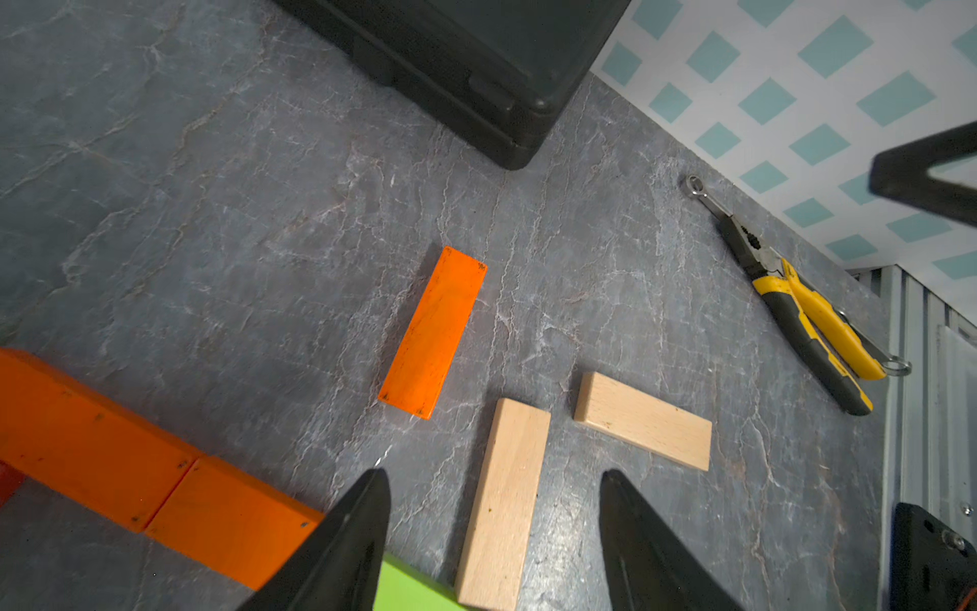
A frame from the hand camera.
> What is the true length of the loose block located at (432, 333), not its size in pixels?
About 0.089 m.
> For a two-finger grasp, how wide is the loose block located at (432, 333)?
About 0.029 m.
> Not the pixel distance, the real one: how far is the green block located at (408, 588) from the tan block located at (504, 502)?
About 0.056 m.
> Looking at this photo, what's the depth of the green block located at (408, 588)?
About 0.156 m.
> Estimate depth: the loose block located at (432, 333).
About 0.188 m.
